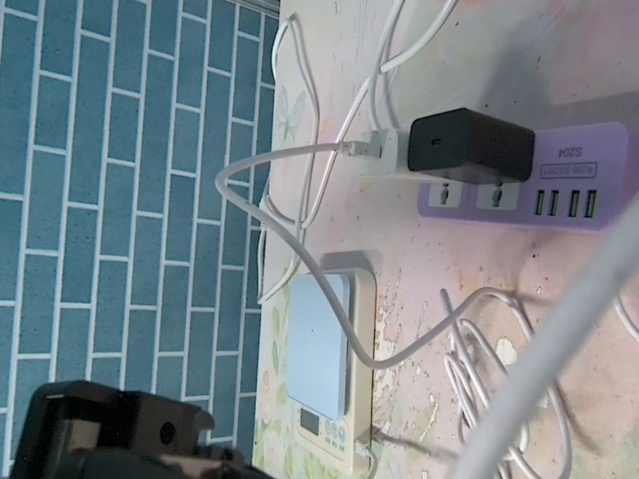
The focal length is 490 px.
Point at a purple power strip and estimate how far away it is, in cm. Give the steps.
Pixel: (592, 164)
Edge pixels: (535, 137), (546, 226)
Size in the image = √((546 − 535)² + (226 − 137)²) = 90 px
Physical size ≈ 4.7 cm
Distance = focal length × physical size / size in the image = 490 × 4.7 / 90 = 25.6 cm
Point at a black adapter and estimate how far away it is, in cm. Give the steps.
Pixel: (466, 146)
Edge pixels: (409, 133), (532, 159)
Size in the image = √((532 − 409)² + (159 − 133)²) = 126 px
Physical size ≈ 6.9 cm
Distance = focal length × physical size / size in the image = 490 × 6.9 / 126 = 26.8 cm
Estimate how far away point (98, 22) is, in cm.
66.0
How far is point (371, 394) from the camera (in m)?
0.451
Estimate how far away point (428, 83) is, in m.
0.409
